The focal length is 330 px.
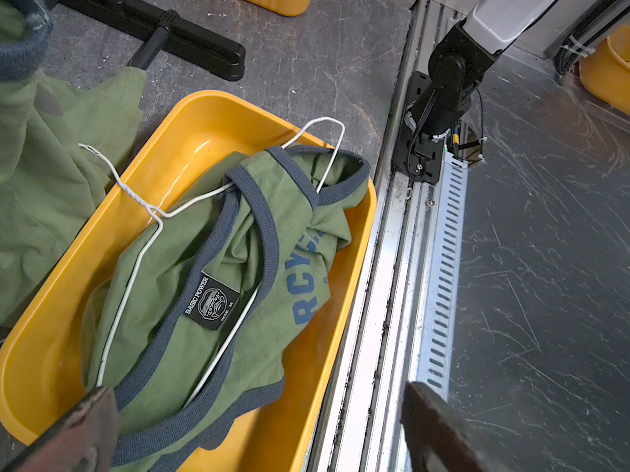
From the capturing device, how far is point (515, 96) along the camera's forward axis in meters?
0.66

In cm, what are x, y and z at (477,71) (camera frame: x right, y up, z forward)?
(18.8, 18.6, 42.5)

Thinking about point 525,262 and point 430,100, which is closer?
point 430,100

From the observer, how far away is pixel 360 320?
1.338 feet

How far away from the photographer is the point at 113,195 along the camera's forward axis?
28.0cm

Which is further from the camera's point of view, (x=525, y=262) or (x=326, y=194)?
(x=525, y=262)

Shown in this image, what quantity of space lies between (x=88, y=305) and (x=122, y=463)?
125 mm

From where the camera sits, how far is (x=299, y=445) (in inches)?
10.62

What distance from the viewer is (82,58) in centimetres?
39.3

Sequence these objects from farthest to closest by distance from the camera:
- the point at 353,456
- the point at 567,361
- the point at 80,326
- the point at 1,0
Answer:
the point at 567,361 → the point at 353,456 → the point at 80,326 → the point at 1,0

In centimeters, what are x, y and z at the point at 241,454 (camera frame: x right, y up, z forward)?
(-7.1, -19.2, 31.1)

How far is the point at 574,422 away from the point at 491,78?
51.5 cm

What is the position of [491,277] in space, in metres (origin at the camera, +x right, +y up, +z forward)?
(0.228, -0.050, 0.490)

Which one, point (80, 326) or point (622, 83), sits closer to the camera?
point (80, 326)

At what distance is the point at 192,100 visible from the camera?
1.148 feet

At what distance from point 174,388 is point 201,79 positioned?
0.39 meters

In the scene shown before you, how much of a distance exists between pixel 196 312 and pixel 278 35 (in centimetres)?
45.3

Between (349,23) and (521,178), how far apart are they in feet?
1.23

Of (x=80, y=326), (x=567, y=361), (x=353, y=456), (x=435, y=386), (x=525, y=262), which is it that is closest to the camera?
(x=80, y=326)

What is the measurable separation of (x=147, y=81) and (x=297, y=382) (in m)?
0.41

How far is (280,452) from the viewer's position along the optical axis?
0.28 m

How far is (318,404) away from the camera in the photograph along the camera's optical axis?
28.5cm

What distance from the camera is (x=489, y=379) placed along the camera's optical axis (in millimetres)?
435
